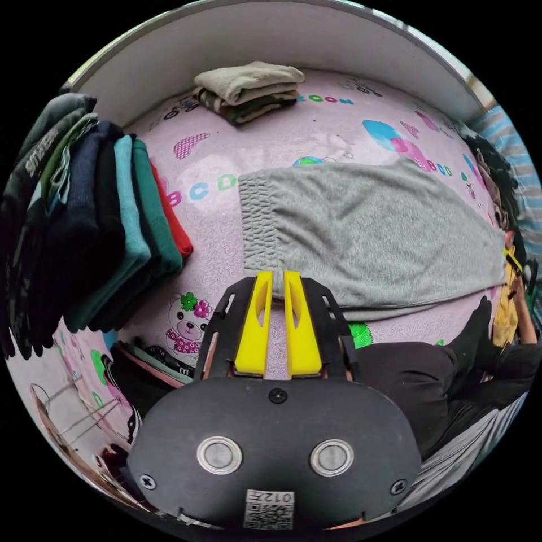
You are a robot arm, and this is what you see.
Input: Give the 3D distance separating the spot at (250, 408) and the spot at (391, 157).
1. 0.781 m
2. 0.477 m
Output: 2
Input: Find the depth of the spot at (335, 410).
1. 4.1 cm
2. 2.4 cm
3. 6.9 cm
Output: 1
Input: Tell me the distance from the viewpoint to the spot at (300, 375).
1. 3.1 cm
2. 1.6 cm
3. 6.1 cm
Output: 3
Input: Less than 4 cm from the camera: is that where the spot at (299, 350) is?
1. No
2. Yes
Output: 1
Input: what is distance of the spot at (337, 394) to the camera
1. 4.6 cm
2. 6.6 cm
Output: 1
